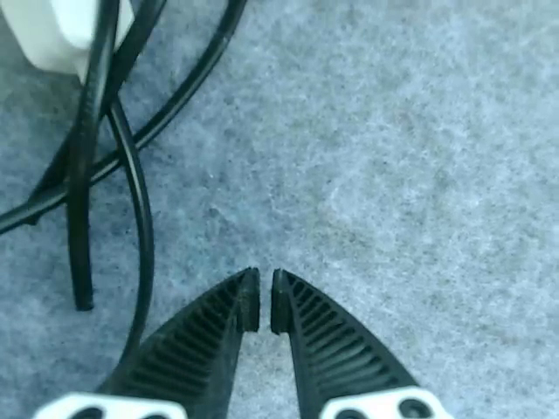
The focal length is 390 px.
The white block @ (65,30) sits 9.8 cm from the camera.
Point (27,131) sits 12.4 cm from the camera.
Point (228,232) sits 13.1 cm from the camera.
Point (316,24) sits 13.4 cm from the camera.
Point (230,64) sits 13.1 cm from the camera.
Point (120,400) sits 7.3 cm from the camera.
